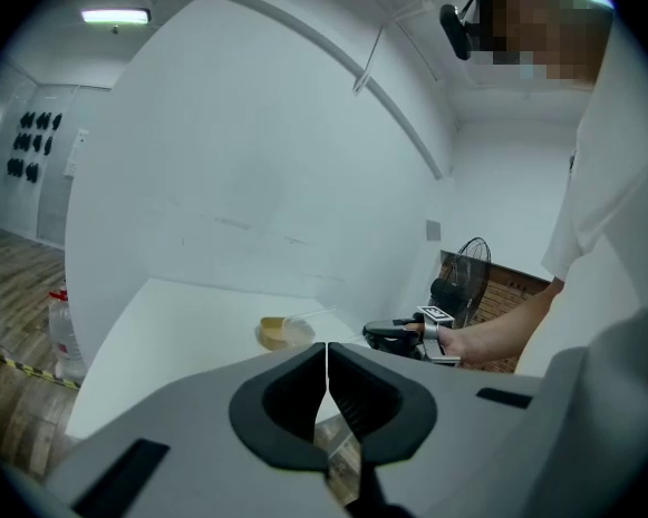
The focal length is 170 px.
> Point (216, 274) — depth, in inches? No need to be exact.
25 inches.
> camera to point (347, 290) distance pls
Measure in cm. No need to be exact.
107 centimeters.
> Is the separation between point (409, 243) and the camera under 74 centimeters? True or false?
False.
